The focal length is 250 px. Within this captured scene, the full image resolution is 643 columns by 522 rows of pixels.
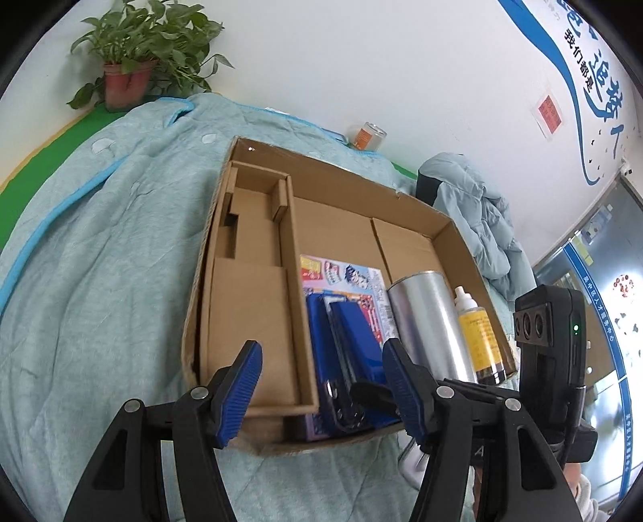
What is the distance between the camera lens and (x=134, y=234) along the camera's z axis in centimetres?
25.7

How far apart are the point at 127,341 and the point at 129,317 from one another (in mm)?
28

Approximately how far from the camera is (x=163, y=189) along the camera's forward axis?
0.32 metres

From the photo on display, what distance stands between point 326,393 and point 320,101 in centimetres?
94.0

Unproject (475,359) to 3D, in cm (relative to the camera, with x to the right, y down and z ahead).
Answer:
(22.6, 12.0, 30.0)

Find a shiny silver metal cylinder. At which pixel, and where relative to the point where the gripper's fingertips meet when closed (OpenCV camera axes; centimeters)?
(430,325), offset (13.6, 2.5, 15.5)

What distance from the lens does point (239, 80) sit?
628 mm

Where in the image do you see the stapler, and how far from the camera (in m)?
[345,361], 0.208 m

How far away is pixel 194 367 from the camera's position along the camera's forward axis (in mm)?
156

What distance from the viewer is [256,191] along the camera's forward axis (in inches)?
13.44

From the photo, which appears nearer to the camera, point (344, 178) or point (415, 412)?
point (415, 412)

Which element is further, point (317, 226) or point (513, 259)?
point (513, 259)

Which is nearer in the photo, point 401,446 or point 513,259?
point 401,446

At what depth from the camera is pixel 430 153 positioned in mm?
993

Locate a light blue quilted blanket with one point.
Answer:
(100, 281)

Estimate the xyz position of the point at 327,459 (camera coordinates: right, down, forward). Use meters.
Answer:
(0.007, 0.199, 0.218)

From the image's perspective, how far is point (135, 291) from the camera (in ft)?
0.73

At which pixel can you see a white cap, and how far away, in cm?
[464,301], 44.0 cm

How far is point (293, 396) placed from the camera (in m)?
0.19

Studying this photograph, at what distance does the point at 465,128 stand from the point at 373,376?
122.6 cm

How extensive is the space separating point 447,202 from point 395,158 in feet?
1.72
